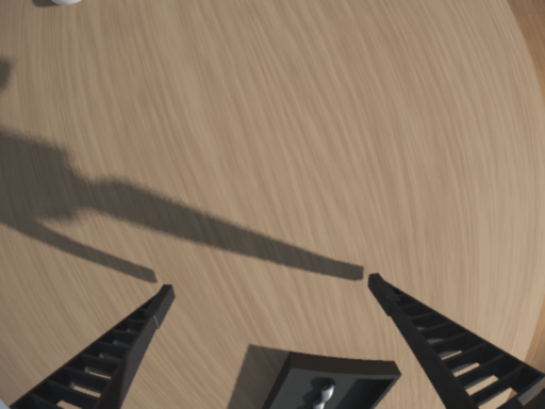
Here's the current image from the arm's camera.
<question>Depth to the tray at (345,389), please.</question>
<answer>0.154 meters.</answer>
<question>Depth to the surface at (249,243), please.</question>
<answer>0.132 meters.</answer>
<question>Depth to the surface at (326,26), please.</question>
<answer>0.109 meters.</answer>
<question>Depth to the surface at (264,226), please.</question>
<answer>0.131 meters.</answer>
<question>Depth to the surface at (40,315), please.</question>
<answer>0.149 meters.</answer>
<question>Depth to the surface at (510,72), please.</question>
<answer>0.109 meters.</answer>
